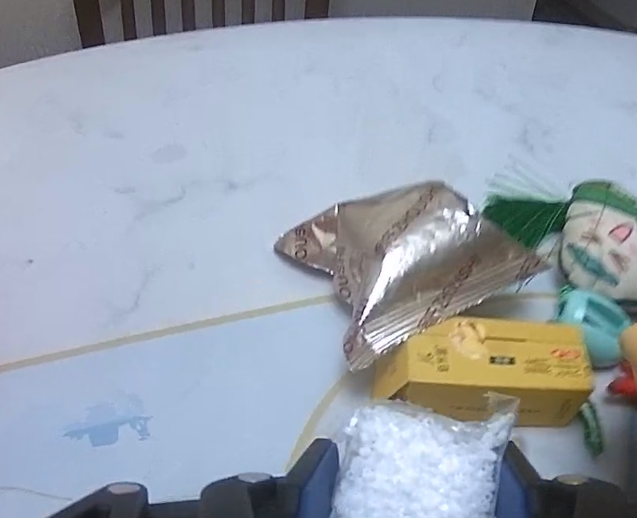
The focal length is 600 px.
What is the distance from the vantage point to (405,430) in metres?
0.145

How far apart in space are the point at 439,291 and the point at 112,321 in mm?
143

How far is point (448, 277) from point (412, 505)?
112 mm

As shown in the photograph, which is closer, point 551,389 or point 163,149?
point 551,389

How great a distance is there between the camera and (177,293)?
0.875ft

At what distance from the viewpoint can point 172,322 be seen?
255 mm

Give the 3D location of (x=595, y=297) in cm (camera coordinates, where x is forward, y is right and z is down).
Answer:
(23.6, 11.8, 1.5)

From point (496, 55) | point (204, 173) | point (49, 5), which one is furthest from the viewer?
point (49, 5)

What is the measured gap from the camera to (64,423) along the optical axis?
0.717ft

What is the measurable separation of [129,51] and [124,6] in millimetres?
589

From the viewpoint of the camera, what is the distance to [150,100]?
15.26 inches

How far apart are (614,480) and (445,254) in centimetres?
11.3

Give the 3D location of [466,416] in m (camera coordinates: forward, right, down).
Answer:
(0.212, 0.055, 0.059)

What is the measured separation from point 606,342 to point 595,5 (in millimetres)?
2930

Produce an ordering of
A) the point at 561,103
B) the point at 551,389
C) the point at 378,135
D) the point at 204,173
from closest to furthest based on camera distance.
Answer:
the point at 551,389 < the point at 204,173 < the point at 378,135 < the point at 561,103

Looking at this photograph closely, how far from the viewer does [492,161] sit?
1.133ft

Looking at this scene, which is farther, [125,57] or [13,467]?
[125,57]

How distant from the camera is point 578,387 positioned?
0.645 feet

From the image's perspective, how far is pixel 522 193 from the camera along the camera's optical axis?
324mm

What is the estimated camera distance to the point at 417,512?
13.1cm

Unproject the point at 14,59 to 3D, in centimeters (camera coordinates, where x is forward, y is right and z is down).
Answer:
(101.3, -60.5, -39.4)

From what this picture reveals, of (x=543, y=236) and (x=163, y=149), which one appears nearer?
(x=543, y=236)

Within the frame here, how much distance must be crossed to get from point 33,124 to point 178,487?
0.935ft
